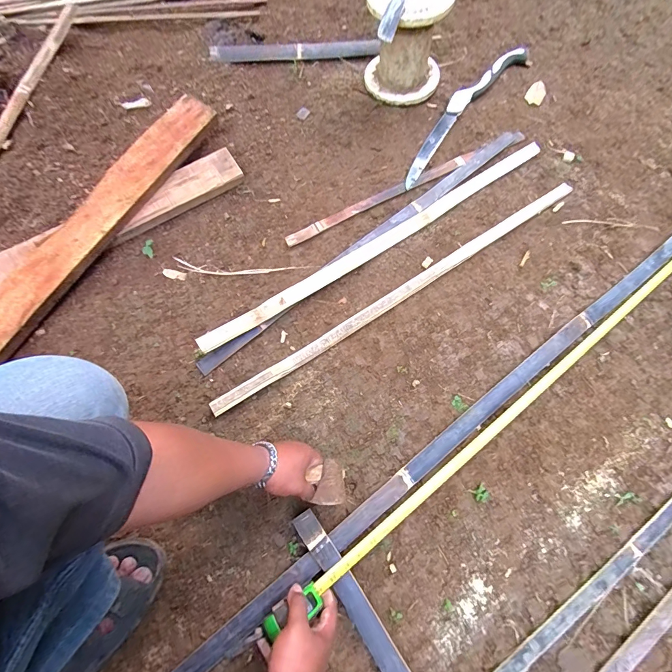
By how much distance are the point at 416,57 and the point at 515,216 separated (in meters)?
0.470

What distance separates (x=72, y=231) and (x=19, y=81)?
451 mm

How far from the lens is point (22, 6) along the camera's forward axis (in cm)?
100.7

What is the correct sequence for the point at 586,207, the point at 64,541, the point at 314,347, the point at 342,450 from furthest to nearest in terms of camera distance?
1. the point at 586,207
2. the point at 314,347
3. the point at 342,450
4. the point at 64,541

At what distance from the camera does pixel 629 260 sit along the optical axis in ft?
2.590

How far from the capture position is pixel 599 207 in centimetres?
84.7

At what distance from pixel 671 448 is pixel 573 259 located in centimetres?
39.3

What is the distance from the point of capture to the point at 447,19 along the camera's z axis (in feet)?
3.718

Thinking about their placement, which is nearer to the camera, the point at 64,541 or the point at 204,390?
the point at 64,541

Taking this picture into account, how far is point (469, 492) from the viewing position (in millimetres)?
606

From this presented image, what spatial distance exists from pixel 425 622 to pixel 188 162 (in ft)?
3.246

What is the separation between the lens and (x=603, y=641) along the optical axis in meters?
0.529

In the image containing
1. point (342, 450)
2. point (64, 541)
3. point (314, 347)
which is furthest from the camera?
point (314, 347)

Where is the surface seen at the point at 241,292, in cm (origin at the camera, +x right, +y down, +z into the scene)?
(-19.5, -9.0, 77.0)

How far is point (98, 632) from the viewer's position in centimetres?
49.4

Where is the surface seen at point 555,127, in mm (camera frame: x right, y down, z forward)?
(565, -536, 957)

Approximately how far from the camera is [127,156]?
31.29 inches

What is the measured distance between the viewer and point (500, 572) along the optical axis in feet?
1.854

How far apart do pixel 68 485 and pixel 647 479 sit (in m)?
0.796

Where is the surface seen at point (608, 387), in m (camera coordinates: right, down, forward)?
(0.498, 0.094, 0.681)

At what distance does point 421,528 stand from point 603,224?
0.758 meters

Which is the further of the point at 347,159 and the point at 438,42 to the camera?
the point at 438,42

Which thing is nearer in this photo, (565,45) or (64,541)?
(64,541)
